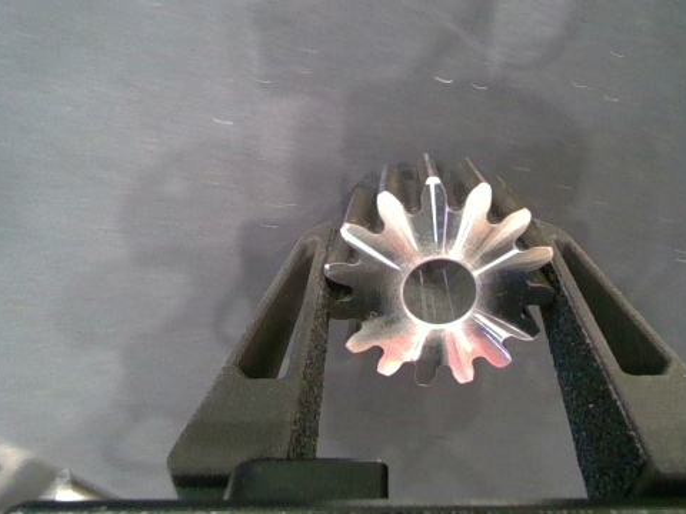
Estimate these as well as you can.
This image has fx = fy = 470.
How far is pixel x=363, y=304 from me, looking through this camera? Somewhere near 102 millimetres.
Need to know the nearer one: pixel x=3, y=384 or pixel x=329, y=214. I'd say pixel x=329, y=214.
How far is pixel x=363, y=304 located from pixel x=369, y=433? Somewhere around 99 millimetres.
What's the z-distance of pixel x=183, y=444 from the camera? About 68 millimetres from the camera.
